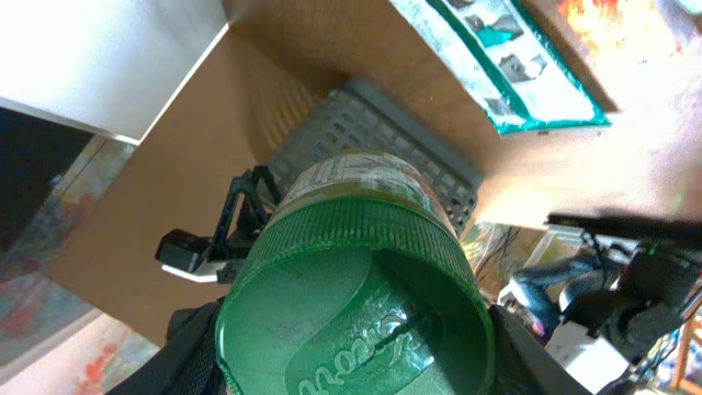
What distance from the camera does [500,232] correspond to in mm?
2392

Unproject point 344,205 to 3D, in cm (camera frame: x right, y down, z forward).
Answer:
(-0.1, 0.2, 8.3)

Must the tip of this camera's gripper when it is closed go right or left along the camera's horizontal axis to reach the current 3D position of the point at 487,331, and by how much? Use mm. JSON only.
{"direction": "right", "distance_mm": 32}

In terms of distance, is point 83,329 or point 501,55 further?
point 83,329

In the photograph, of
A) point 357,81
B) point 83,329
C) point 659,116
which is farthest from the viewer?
point 83,329

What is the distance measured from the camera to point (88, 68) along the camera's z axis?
545mm

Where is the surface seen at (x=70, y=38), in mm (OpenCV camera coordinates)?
(-379, -215, 482)

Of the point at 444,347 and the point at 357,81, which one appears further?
the point at 357,81

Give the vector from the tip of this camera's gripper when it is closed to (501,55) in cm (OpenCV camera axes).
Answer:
(14.8, -17.0, 24.4)

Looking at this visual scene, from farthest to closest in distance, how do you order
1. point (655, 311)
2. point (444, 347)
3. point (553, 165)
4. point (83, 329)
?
point (83, 329) → point (553, 165) → point (655, 311) → point (444, 347)

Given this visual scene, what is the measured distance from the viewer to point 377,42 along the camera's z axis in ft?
1.632

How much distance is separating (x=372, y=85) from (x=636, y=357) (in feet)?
1.748

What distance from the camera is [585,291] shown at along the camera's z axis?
0.460 meters

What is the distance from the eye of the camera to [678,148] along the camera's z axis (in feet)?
1.054

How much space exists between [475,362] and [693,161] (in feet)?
1.246

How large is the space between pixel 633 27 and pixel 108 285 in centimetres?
105.3

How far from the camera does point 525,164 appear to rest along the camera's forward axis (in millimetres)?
526

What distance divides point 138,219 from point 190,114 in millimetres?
285

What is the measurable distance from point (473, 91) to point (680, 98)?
19.0 cm

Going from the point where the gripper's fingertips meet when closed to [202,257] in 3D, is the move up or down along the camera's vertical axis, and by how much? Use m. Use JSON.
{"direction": "down", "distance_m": 0.027}

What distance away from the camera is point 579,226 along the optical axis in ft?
1.839

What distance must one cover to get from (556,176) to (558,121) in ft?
0.514

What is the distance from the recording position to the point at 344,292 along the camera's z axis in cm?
9.6

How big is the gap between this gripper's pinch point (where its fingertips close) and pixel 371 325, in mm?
6

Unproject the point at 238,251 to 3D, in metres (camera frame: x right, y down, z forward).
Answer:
(-0.108, 0.055, 0.352)

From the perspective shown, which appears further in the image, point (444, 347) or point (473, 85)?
point (473, 85)

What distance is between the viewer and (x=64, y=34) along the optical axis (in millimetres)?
468
